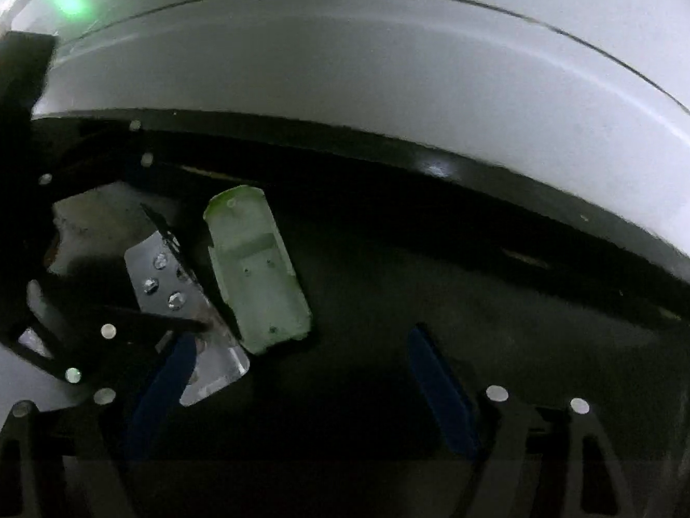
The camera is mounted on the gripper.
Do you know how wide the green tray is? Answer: Something like 3.6 centimetres.
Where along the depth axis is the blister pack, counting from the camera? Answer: Roughly 17.6 centimetres from the viewpoint.
